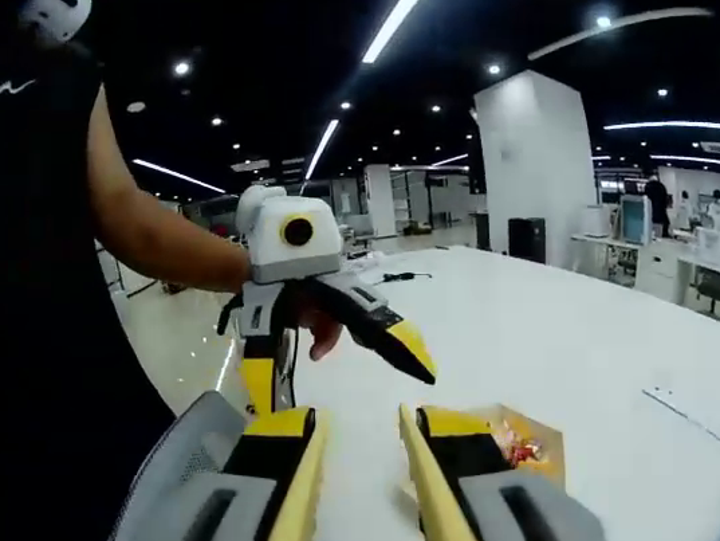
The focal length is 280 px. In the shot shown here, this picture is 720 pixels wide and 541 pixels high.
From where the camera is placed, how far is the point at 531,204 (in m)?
2.562

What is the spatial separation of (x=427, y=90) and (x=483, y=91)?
82.2 centimetres

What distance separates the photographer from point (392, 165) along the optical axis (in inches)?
226.21

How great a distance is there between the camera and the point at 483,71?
2.593 m

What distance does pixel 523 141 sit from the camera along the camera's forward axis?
2453 mm

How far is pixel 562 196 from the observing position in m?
2.293

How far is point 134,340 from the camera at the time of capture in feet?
9.242

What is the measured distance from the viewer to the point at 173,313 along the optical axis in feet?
12.408

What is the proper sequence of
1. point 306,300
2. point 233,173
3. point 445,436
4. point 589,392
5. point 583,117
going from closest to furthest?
point 445,436 → point 306,300 → point 589,392 → point 583,117 → point 233,173

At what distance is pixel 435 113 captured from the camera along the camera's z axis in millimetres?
4001

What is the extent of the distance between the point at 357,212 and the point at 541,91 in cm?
449.8

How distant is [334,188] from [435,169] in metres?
2.179

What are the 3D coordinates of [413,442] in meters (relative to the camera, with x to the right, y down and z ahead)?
(0.017, 0.055, 0.077)

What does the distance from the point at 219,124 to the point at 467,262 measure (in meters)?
4.272

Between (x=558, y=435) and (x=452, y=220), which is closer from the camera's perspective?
(x=558, y=435)

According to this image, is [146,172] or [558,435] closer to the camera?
[558,435]

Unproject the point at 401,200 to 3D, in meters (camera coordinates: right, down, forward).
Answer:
(0.875, -1.491, 5.847)

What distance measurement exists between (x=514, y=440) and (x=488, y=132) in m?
3.532

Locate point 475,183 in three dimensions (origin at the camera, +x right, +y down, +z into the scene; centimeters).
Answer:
(153.7, -119.0, 345.3)

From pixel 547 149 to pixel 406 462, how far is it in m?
3.014

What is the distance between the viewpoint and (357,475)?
0.297 meters

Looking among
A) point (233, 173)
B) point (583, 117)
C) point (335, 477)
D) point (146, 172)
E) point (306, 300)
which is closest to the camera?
point (306, 300)

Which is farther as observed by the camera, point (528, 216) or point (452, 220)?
point (452, 220)
